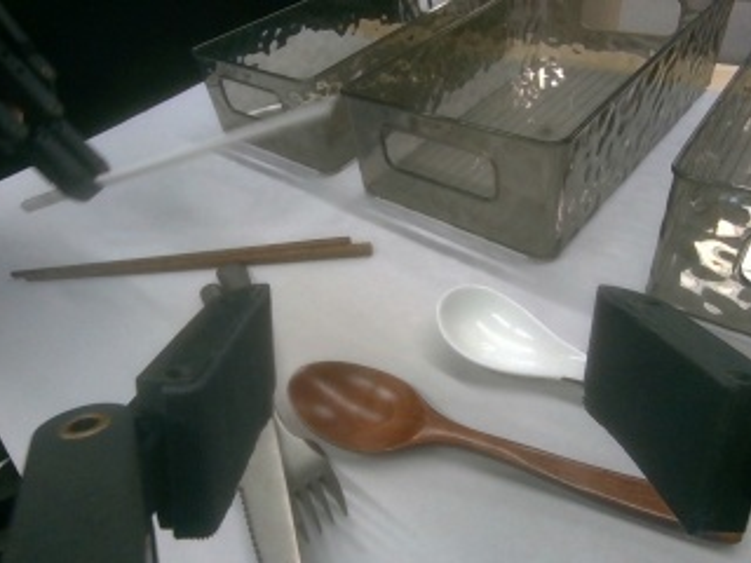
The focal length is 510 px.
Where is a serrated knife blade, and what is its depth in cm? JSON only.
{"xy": [266, 496], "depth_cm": 19.9}
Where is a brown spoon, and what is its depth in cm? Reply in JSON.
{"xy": [357, 404], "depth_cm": 22.2}
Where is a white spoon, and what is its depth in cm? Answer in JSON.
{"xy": [496, 334], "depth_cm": 24.6}
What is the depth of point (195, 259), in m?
0.34
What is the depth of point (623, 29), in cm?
43.0
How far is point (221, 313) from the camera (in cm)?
8.5
